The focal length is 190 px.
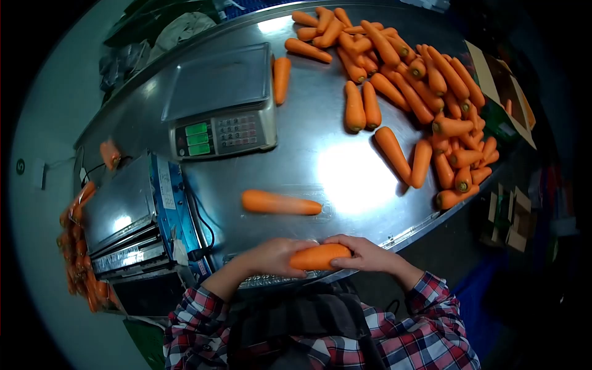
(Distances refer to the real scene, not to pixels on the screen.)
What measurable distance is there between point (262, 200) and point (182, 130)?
31.9 centimetres

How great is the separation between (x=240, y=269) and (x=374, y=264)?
0.771 ft

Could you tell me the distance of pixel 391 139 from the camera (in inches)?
18.69

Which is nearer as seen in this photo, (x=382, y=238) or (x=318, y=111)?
(x=382, y=238)

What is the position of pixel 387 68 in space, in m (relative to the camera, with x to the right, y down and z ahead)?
(0.291, -0.388, 0.491)

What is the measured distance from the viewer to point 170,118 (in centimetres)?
41.7

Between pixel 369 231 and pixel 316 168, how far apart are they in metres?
0.218

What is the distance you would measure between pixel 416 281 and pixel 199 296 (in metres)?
0.395

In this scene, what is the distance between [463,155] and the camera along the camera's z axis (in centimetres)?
41.6

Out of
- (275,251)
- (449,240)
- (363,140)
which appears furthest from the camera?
(449,240)

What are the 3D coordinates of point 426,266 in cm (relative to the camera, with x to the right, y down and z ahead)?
(90.1, 57.3, 103.6)

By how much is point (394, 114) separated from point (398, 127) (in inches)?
2.12

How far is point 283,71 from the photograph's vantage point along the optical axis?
50.3cm

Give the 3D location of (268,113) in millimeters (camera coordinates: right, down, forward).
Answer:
(-81, -185, 462)

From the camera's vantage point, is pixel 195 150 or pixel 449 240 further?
pixel 449 240

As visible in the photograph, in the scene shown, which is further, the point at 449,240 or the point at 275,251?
the point at 449,240

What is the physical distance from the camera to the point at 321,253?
0.336m

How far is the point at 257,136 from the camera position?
47.5 centimetres

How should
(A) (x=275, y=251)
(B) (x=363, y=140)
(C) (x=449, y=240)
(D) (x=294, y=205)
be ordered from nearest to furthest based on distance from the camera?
1. (A) (x=275, y=251)
2. (D) (x=294, y=205)
3. (B) (x=363, y=140)
4. (C) (x=449, y=240)

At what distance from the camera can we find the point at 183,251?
0.364 metres

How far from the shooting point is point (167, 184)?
1.310 feet

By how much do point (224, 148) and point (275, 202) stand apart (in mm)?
206

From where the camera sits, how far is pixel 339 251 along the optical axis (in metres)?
0.337
